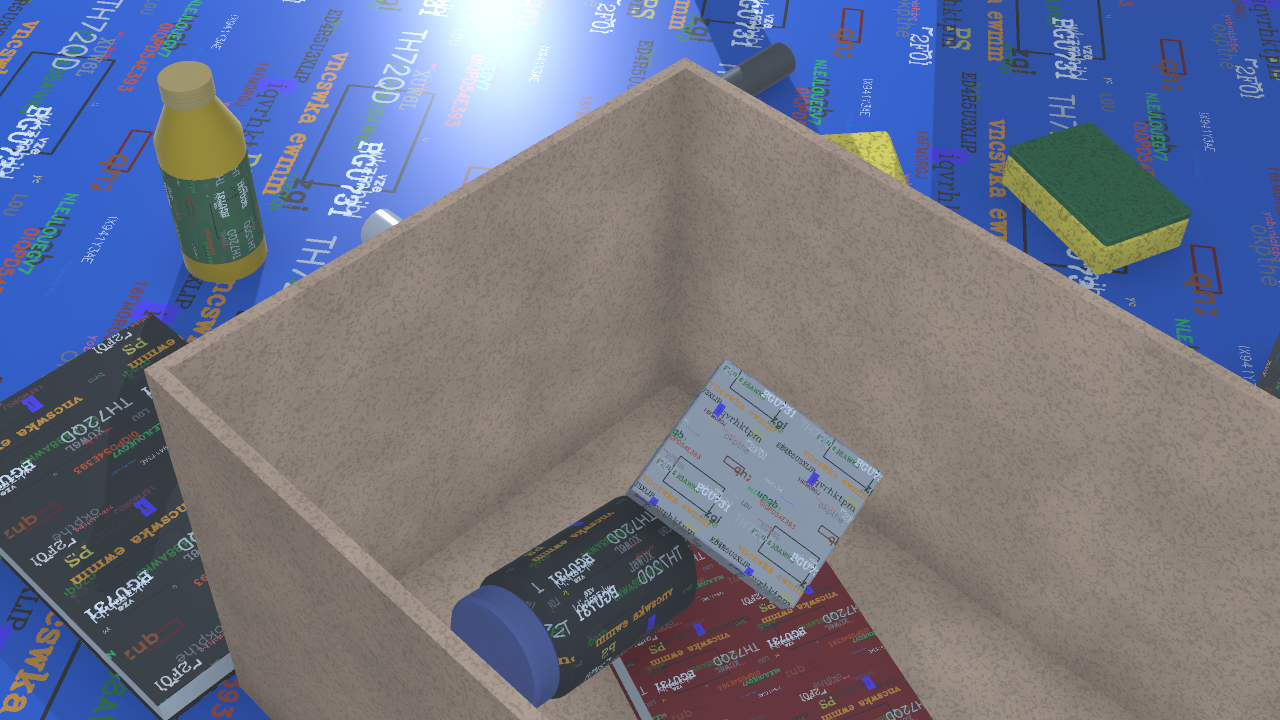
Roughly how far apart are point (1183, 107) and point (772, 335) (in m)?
0.462

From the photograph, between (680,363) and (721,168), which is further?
(680,363)

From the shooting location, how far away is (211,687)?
75.0 centimetres

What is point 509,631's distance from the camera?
0.656 m

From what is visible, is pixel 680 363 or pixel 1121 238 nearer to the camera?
pixel 680 363

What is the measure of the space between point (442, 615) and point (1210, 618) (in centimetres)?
36.2

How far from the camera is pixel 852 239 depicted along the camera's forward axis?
0.716 meters

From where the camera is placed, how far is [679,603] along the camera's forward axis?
0.715m

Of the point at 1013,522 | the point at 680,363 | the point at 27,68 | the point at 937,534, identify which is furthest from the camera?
the point at 27,68

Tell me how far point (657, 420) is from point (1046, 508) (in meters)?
0.241

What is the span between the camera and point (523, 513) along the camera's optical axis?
0.826m

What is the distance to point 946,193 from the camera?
1.024 metres

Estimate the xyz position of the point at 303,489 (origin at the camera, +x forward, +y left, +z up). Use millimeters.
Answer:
(696, 151, -58)

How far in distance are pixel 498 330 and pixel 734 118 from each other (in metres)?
0.150

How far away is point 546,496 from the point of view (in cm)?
83.4

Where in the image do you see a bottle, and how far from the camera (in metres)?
(207, 177), 0.896 metres

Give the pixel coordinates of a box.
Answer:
(755, 485)

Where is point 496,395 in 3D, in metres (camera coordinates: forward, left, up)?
(0.769, 0.071, -0.018)

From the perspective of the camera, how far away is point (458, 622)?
68.3cm
